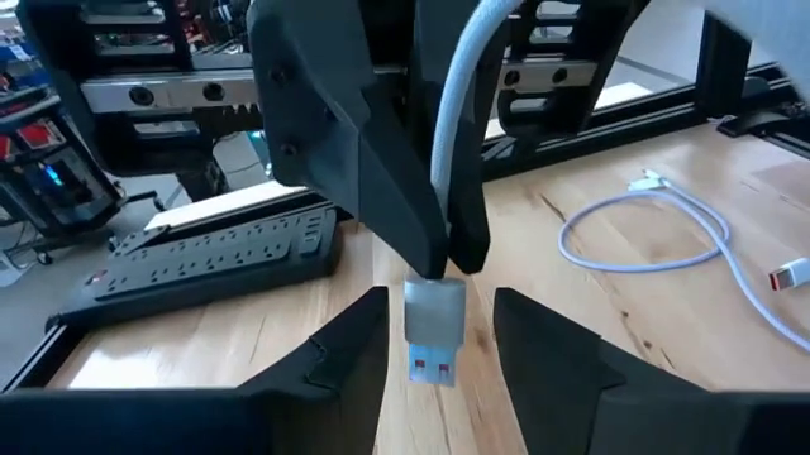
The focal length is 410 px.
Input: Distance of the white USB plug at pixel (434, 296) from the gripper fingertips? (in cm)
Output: The white USB plug at pixel (434, 296) is 1.4cm away.
